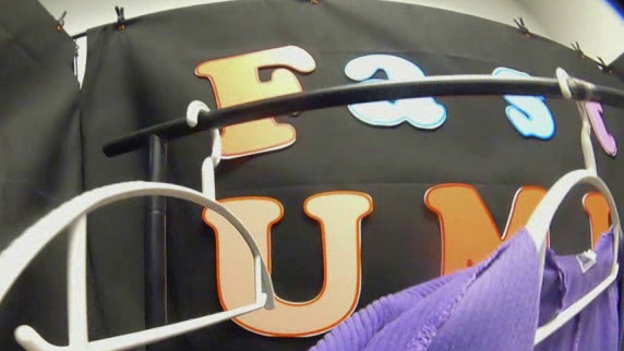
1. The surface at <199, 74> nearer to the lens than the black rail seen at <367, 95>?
No.
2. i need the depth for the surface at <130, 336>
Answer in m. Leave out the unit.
0.117
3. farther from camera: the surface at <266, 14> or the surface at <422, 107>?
surface at <266, 14>
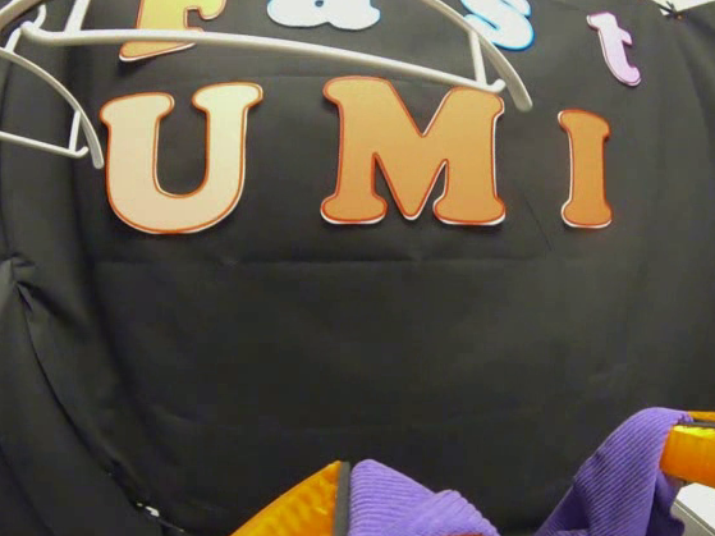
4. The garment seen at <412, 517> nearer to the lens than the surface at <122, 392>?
Yes.
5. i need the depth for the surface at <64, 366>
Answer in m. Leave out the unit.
0.674
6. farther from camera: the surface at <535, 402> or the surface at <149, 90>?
surface at <535, 402>
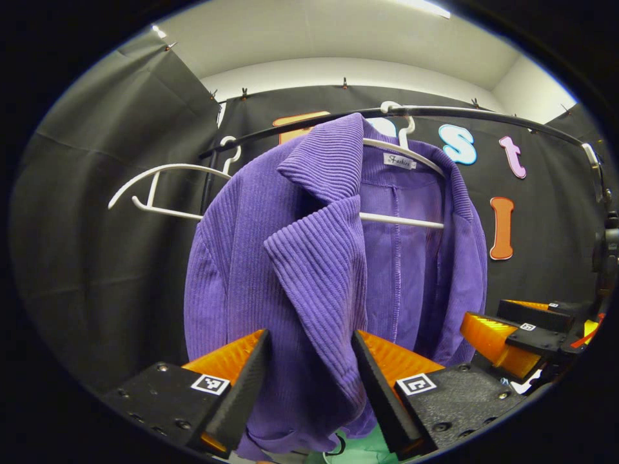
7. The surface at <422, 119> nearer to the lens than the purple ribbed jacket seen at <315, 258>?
No.
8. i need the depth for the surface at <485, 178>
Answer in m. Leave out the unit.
0.570
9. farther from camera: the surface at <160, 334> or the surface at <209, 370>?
surface at <160, 334>
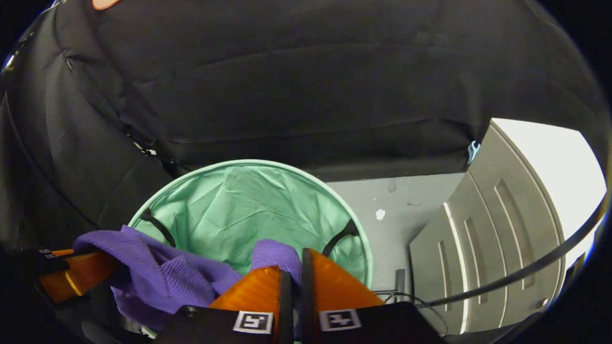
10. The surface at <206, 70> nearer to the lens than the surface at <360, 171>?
Yes.
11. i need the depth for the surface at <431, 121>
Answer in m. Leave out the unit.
0.802
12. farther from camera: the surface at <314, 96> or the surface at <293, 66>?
surface at <314, 96>
